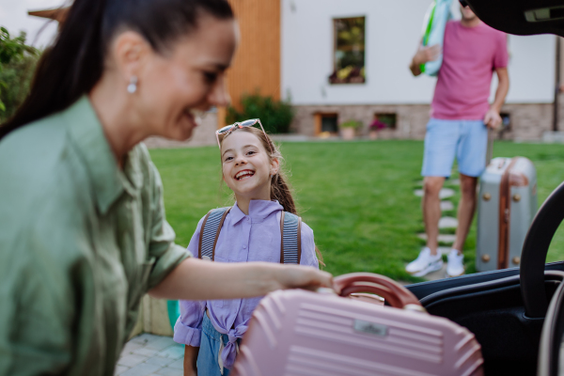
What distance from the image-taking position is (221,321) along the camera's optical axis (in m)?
1.84

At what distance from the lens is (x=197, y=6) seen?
0.96 metres

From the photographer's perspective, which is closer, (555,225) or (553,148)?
(555,225)

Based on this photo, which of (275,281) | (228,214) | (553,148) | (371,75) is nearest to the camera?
(275,281)

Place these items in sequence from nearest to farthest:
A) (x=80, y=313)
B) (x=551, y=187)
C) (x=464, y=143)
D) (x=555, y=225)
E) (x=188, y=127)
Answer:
(x=80, y=313) → (x=188, y=127) → (x=555, y=225) → (x=464, y=143) → (x=551, y=187)

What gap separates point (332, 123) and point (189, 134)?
18.8 metres

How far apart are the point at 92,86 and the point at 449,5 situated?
357 centimetres

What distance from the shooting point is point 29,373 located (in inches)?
32.8

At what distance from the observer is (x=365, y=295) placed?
180cm

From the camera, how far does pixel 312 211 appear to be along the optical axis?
5707 millimetres

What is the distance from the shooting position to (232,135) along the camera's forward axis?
2119mm

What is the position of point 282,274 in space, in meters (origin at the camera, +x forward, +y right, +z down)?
(1.24, 0.00, 0.21)

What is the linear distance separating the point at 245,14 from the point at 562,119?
11.0m

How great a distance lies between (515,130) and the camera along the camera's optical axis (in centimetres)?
1697

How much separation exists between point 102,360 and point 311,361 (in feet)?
1.31

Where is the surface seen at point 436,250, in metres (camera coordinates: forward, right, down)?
(3.84, 1.18, 0.48)

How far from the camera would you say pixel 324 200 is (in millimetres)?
6289

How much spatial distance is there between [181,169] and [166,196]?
2.28 meters

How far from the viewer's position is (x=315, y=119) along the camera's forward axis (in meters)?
19.1

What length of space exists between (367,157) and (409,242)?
625 centimetres

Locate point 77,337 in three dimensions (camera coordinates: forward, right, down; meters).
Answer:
(0.89, -0.36, 0.27)

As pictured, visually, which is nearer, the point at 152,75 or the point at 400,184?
the point at 152,75

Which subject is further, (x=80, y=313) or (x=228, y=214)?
(x=228, y=214)
